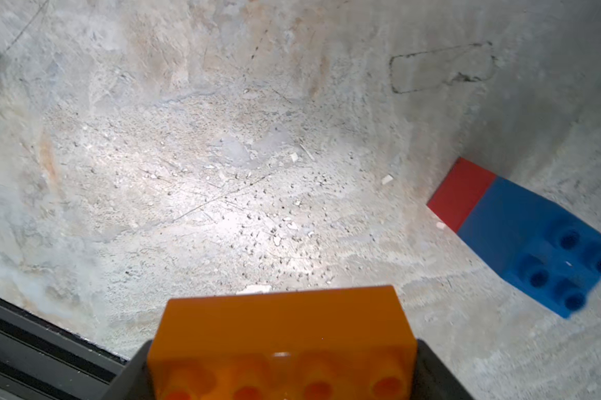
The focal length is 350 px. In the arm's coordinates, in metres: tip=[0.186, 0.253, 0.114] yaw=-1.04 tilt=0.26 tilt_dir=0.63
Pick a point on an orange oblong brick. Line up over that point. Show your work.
Orange oblong brick: pixel (279, 328)
Going straight down, the gripper lands at: (281, 361)
Error right in the image ≈ 0.000 m
Error up in the image ≈ 0.014 m
Image right, in the arm's axes = (cos(yaw), sin(yaw)) = (cos(-1.04), sin(-1.04)) = (0.506, -0.862)
Image up, in the arm's axes = (-sin(yaw), cos(yaw)) = (0.862, 0.506)
Move = error right × image right + error up × image up = 0.000 × (0.506, -0.862) + 0.014 × (0.862, 0.506) = (0.012, 0.007) m
New position = tip + move = (0.186, 0.253) + (0.012, 0.007) = (0.198, 0.260) m
Length of the move = √(0.012² + 0.007²) = 0.014 m
Lined up before the move (within 0.02 m)? 0.014 < 0.02, so yes
